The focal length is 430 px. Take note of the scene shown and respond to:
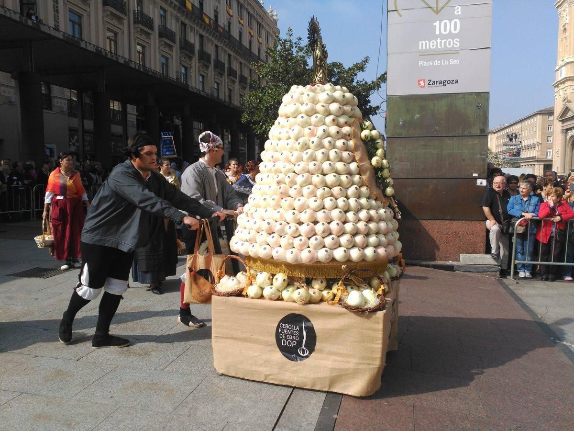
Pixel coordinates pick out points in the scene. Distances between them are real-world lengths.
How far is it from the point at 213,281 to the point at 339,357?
4.10 feet

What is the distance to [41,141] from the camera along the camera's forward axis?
15719 millimetres

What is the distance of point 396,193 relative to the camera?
7.98m

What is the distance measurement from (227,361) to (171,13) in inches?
1354

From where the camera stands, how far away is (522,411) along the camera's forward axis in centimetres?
295

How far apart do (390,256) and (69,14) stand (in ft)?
84.2

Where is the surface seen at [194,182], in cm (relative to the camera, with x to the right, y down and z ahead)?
(-92, -33, 429)

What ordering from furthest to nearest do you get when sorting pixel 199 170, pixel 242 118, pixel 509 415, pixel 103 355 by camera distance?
pixel 242 118
pixel 199 170
pixel 103 355
pixel 509 415

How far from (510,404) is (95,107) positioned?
66.5 ft

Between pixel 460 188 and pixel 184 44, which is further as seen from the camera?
pixel 184 44

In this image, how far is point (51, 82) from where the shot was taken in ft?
70.7

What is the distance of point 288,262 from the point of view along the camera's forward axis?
122 inches

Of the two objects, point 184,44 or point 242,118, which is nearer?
point 242,118

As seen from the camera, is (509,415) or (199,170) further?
(199,170)

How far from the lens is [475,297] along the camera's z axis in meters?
5.99

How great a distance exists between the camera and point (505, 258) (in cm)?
737

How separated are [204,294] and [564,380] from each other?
299cm

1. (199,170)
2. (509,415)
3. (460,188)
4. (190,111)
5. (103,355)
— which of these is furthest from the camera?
(190,111)

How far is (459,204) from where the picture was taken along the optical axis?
7691 millimetres

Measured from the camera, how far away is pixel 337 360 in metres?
3.04

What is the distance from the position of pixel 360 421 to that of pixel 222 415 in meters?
0.89

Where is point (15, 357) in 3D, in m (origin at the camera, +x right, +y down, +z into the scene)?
(-2.27, 1.18, 3.60)

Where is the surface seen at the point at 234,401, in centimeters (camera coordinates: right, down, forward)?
(-36, 127, 296)
